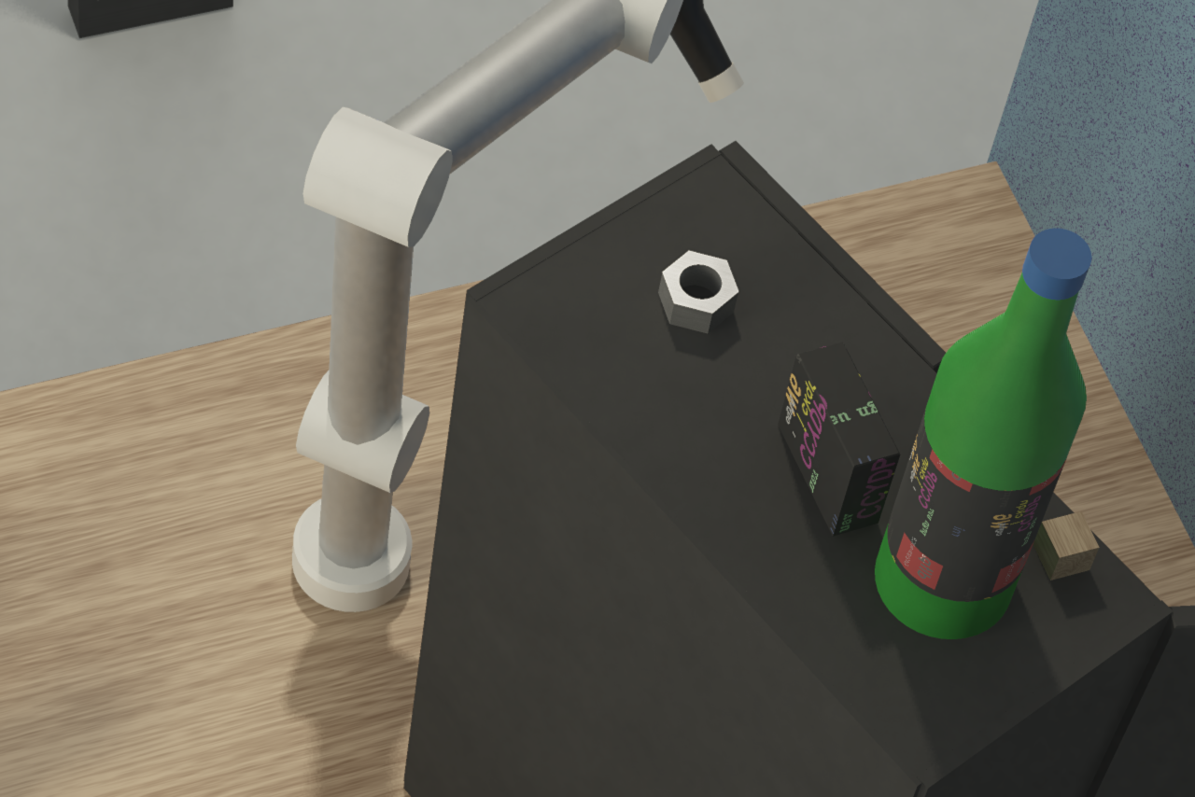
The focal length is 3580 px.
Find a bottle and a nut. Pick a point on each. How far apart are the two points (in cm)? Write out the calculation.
Bottle: pixel (989, 454), depth ≈ 177.8 cm
Nut: pixel (703, 276), depth ≈ 203.2 cm
Offset across the image ≈ 16.6 cm
Depth offset = 203.2 − 177.8 = 25.4 cm
Distance = √(offset across the image² + depth offset²) = √(16.6² + 25.4²) = 30.3 cm
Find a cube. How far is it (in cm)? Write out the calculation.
Pixel: (1065, 545)
Edges: (1053, 519), (1078, 572)
Span in the image = √((1078 − 1053)² + (572 − 519)²) = 59 px
True span ≈ 3.3 cm
Depth = focal length × true span ÷ span in the image = 3580 × 3.3 ÷ 59 = 200.2 cm
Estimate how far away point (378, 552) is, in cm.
256.0
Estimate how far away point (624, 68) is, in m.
3.954
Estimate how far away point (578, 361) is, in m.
2.002
